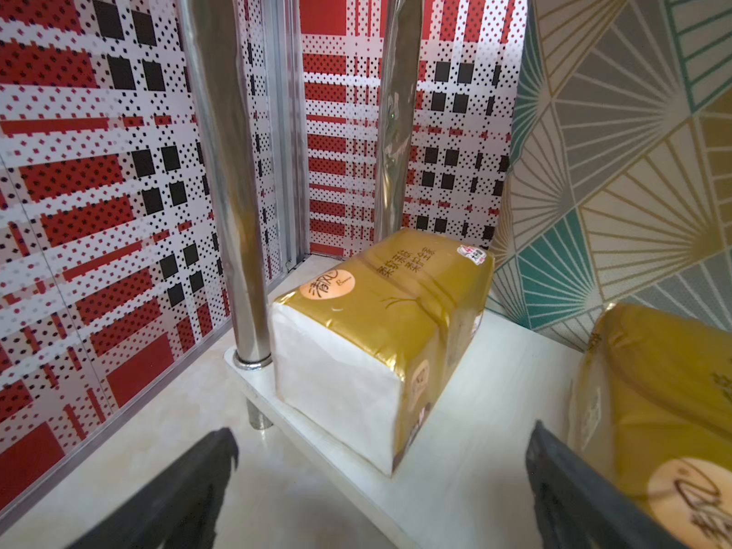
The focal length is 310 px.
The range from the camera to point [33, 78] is 0.21 m.
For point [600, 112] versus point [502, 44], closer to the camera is point [600, 112].
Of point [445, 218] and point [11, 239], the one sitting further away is point [445, 218].
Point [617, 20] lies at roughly 0.17 m from the camera.
